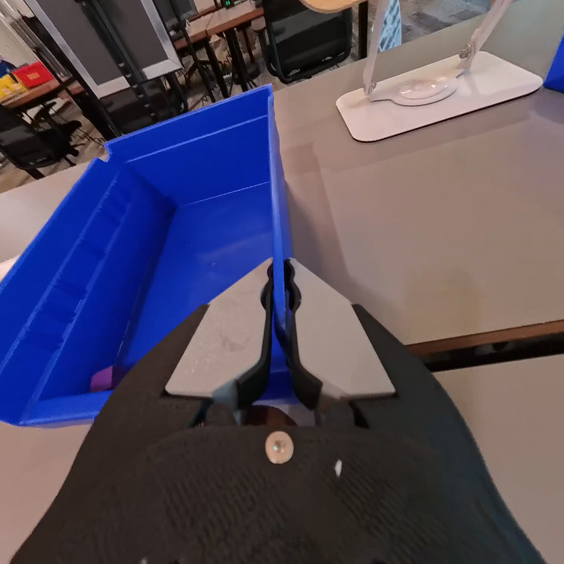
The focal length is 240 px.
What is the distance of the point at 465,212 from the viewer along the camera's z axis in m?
0.221

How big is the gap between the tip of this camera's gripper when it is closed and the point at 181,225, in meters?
0.230

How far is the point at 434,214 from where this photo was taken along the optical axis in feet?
0.749

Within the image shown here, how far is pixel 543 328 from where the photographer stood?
15.8cm

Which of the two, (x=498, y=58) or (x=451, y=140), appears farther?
(x=498, y=58)

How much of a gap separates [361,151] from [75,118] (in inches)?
202.45

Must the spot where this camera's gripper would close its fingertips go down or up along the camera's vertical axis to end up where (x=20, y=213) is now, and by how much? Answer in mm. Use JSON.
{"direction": "up", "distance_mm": 135}

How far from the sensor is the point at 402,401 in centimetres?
6.2

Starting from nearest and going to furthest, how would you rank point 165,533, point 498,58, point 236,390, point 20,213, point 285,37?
point 165,533 → point 236,390 → point 498,58 → point 20,213 → point 285,37

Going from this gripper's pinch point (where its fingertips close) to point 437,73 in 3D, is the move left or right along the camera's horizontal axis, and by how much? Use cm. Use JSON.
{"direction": "right", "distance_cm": 23.5}

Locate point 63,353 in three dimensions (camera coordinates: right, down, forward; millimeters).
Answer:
(-174, 57, 188)

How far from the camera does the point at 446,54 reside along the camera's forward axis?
1.294ft

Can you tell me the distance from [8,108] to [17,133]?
0.524 ft

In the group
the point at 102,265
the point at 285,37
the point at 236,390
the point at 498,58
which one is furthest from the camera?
the point at 285,37

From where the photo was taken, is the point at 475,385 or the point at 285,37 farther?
the point at 285,37

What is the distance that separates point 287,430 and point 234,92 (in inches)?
146.42

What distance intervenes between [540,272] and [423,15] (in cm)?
408.6

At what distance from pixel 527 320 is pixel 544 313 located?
0.012 meters

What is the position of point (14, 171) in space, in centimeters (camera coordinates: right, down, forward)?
(-399.7, -164.2, 353.2)

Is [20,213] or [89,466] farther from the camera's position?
[20,213]

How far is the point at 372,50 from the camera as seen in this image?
0.300 m

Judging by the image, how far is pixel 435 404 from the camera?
62 mm

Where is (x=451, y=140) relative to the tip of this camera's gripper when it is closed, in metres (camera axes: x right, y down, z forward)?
(0.200, -0.152, 0.126)

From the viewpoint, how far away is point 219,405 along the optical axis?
60 millimetres

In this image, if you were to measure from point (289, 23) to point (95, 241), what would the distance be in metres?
1.850

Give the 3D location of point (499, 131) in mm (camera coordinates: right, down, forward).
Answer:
(244, -169, 265)

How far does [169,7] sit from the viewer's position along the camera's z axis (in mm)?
1408
